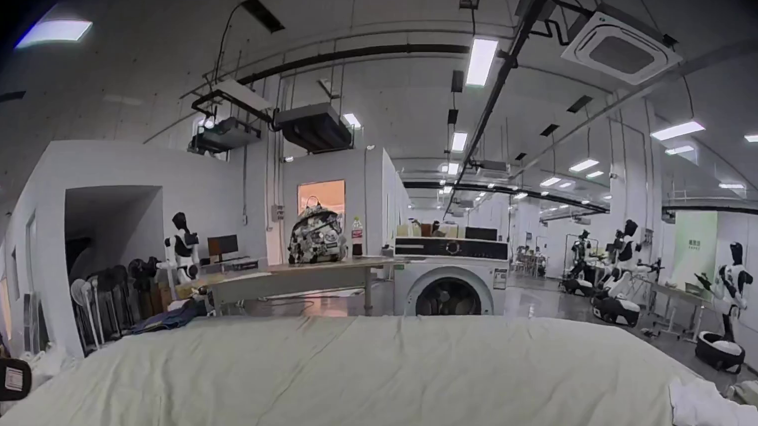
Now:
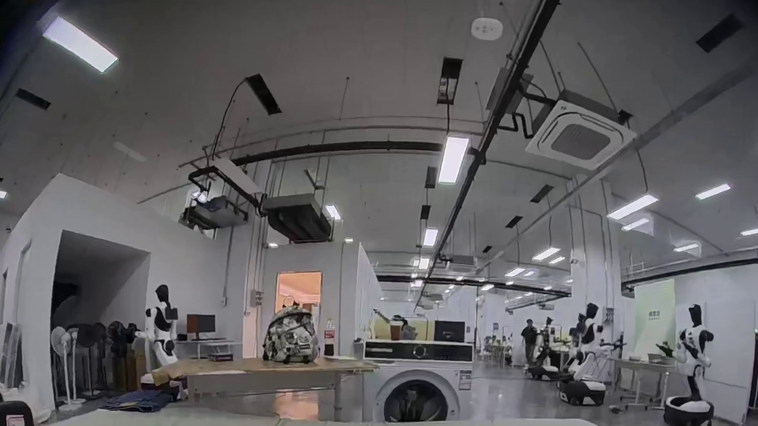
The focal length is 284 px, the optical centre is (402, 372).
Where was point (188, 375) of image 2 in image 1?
[212, 285]
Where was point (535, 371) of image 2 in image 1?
[569, 284]
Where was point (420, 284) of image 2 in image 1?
[449, 191]
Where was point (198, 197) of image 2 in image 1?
[205, 124]
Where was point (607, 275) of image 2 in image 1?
[648, 195]
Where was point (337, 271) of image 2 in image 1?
[361, 178]
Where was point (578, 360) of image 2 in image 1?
[614, 277]
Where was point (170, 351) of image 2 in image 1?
[193, 276]
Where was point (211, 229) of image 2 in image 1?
[223, 151]
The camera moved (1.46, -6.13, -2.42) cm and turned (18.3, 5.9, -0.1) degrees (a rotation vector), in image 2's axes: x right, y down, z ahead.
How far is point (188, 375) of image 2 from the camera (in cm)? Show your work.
Same point in image 1: (212, 285)
Lens distortion: too large to triangulate
Depth by eye ≈ 88.2 cm
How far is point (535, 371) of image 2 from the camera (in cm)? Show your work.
Same point in image 1: (569, 284)
Lens distortion: too large to triangulate
Depth by eye ≈ 630.7 cm
